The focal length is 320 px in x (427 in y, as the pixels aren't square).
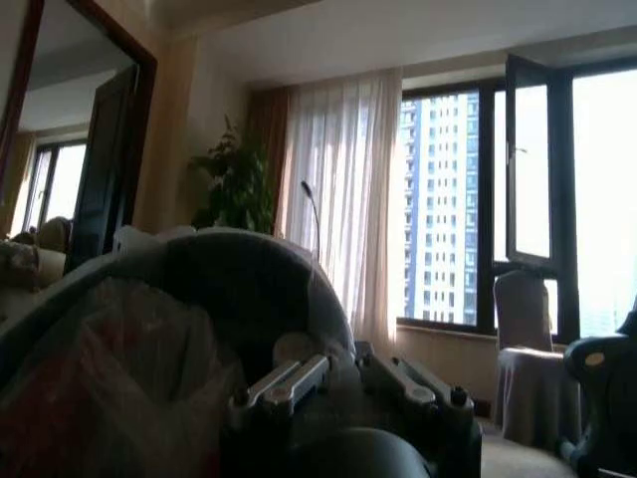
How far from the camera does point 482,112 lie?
3.09 metres

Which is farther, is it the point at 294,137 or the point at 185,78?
the point at 294,137

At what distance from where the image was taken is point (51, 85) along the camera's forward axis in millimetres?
2882

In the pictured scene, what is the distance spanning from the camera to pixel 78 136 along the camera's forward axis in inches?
132.30

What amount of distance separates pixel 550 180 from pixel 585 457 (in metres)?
1.80

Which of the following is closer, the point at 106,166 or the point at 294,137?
the point at 106,166

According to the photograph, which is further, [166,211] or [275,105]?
[275,105]

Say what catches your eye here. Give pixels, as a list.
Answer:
- trash bin (229, 299)

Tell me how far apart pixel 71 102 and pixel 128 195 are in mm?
1130

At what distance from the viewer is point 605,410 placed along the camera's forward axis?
5.373 feet

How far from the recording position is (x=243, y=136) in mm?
3546

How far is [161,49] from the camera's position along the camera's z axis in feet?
9.93

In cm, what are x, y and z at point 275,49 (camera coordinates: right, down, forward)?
(-43.6, -137.2, 302.2)

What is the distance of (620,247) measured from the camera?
2.52 m

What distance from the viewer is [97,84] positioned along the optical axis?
2998 millimetres

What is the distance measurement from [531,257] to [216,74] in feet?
10.18

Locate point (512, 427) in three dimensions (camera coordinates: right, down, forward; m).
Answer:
(1.183, 0.853, 1.998)

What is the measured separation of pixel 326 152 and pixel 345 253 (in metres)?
0.86
